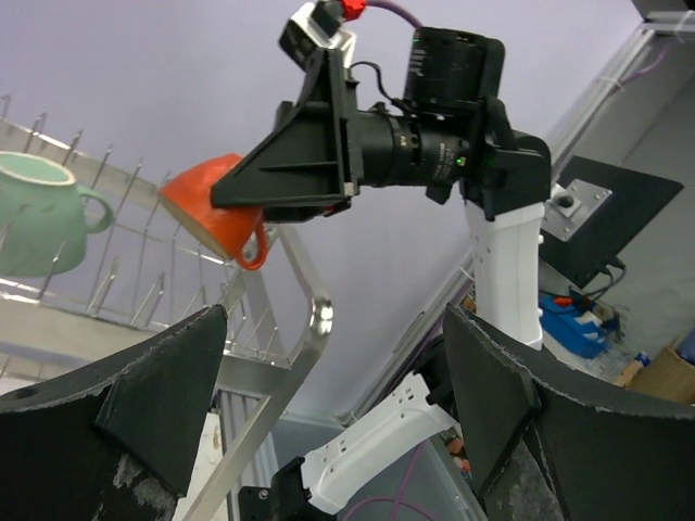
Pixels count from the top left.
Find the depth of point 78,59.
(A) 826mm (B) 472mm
B
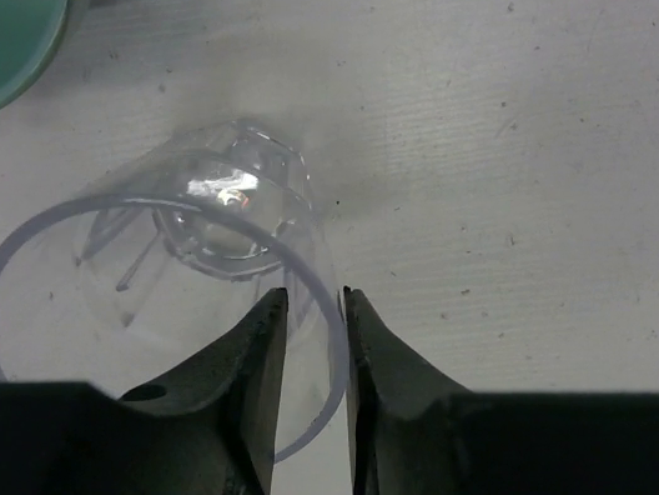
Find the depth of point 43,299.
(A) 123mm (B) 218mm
B
